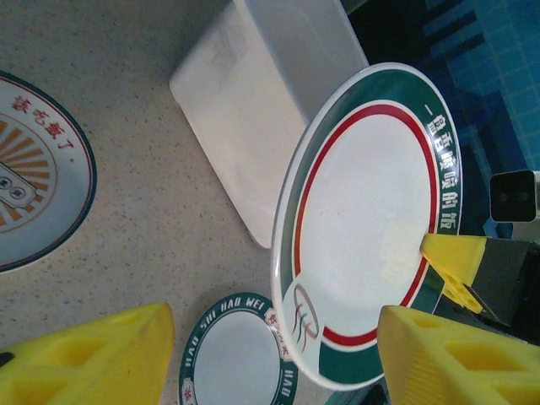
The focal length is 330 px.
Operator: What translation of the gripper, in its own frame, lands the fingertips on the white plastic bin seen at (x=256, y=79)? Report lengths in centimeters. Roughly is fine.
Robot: Left by 2 centimeters, up by 3 centimeters, forward by 29 centimeters.
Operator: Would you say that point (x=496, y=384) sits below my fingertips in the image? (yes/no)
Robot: Yes.
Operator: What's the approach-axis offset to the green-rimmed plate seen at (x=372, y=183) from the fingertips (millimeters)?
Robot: 113 millimeters.
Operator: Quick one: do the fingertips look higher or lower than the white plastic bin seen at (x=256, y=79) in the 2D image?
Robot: Lower.
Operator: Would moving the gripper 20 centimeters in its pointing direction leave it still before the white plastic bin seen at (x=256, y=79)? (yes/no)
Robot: Yes.
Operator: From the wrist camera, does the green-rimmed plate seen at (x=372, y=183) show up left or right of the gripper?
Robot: Right.
